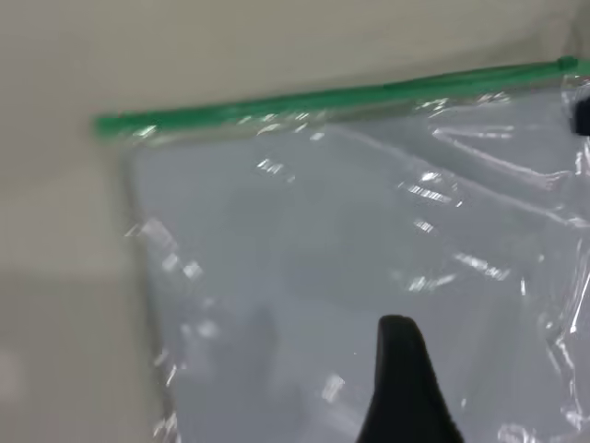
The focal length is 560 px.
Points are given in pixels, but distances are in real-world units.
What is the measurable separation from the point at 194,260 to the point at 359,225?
9.1 centimetres

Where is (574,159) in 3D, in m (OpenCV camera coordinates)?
(0.175, -0.044, 0.365)

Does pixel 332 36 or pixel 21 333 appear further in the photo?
pixel 332 36

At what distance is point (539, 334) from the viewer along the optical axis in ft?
1.090

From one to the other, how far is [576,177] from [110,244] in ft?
0.936

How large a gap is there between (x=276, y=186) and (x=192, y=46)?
0.268ft

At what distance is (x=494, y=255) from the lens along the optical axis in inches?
12.99

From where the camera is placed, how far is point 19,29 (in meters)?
0.258

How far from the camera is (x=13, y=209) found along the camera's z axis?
0.246 m

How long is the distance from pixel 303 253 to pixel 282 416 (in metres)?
0.081

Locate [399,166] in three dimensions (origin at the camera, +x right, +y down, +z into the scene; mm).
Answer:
(55, -35, 317)

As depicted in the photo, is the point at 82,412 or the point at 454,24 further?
the point at 454,24

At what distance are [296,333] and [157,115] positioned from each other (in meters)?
0.127

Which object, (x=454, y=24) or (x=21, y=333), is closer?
(x=21, y=333)

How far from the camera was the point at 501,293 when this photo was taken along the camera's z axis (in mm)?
327

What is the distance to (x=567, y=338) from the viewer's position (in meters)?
0.338

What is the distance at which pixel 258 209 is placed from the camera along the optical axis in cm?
28.5

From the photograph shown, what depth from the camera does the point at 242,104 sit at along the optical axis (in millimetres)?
287

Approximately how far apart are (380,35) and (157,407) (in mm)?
232

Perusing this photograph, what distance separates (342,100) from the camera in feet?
1.014

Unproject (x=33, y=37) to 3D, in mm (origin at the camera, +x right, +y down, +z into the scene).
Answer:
(-122, -87, 259)
